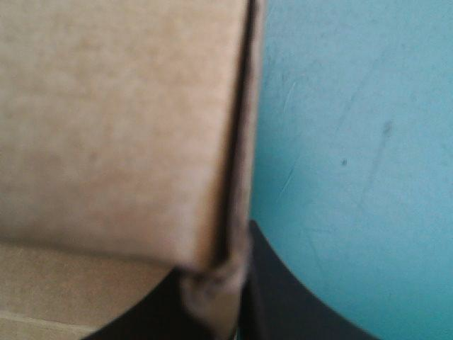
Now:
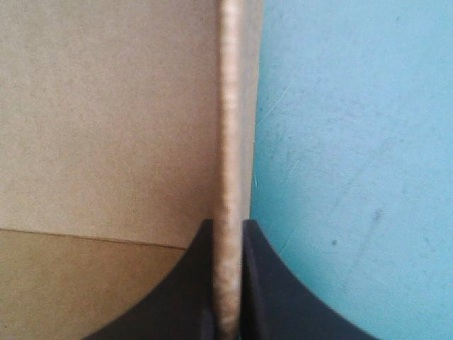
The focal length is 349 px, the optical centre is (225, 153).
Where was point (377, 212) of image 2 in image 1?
[386, 124]
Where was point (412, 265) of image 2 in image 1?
[430, 175]
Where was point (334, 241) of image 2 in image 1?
[344, 161]
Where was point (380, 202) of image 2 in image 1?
[388, 113]
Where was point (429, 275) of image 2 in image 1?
[450, 183]
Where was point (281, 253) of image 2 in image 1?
[290, 182]
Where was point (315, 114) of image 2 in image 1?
[307, 30]
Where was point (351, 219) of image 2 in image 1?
[359, 136]
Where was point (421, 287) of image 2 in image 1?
[443, 197]
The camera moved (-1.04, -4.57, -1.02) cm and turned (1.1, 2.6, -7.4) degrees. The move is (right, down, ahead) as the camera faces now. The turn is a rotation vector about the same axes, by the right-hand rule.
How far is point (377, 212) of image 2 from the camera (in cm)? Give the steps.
In image 1: (386, 124)
Lens distortion: small
Corrected for the turn = (386, 124) rotated by (-1.1, -2.6, 7.4) degrees = (369, 151)
Disparity in y = 151 - 212 = -61 px
Pixels from centre = 151 - 153 = -2 px
Depth = (focal length × move down - pixels from centre × move ahead) / disparity = (349 × (-4.57) - (-2) × (-1.02)) / (-61) = (-1594.93 - 2.04) / (-61) = -1596.97 / (-61) = 26.2 cm
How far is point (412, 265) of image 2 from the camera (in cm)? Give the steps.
In image 1: (430, 175)
Lens distortion: small
Corrected for the turn = (430, 175) rotated by (-1.1, -2.6, 7.4) degrees = (405, 206)
Disparity in y = 206 - 265 = -59 px
Pixels from centre = 206 - 153 = 53 px
Depth = (focal length × move down - pixels from centre × move ahead) / disparity = (349 × (-4.57) - 53 × (-1.02)) / (-59) = (-1594.93 - (-54.06)) / (-59) = -1540.87 / (-59) = 26.1 cm
